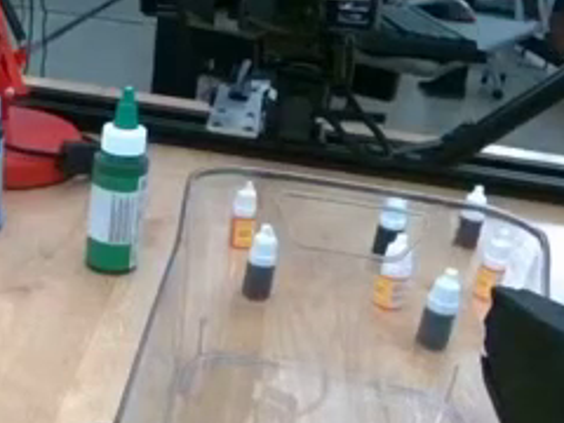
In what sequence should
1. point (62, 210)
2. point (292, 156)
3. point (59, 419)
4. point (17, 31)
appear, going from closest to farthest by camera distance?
point (59, 419), point (62, 210), point (17, 31), point (292, 156)

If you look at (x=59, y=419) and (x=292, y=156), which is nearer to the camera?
(x=59, y=419)

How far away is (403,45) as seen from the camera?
36.94 inches

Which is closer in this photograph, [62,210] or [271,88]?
[62,210]

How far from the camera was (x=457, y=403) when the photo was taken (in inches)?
16.23

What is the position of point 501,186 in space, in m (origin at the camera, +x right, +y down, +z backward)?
(0.192, -0.023, -0.726)

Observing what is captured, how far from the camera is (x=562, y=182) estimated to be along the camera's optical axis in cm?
73.9

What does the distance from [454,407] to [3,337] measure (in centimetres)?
23.7

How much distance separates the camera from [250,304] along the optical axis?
0.449 metres

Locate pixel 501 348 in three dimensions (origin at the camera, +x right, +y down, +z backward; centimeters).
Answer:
(2.8, 1.8, -10.7)

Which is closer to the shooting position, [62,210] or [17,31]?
[62,210]

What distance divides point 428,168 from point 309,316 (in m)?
0.320

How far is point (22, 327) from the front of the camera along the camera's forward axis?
0.402 metres

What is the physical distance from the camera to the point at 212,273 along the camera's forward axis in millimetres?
441

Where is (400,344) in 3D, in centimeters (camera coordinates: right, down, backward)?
(6.3, 7.3, -44.2)

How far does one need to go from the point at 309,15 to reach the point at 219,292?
0.712 ft

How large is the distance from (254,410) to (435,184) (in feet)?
1.321

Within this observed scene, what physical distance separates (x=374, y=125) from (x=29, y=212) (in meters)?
0.356

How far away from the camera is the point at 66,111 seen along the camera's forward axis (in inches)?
27.85

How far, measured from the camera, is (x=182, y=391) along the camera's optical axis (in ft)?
1.245

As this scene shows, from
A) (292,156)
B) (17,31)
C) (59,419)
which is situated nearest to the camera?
(59,419)

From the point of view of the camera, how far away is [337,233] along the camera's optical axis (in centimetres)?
44.2
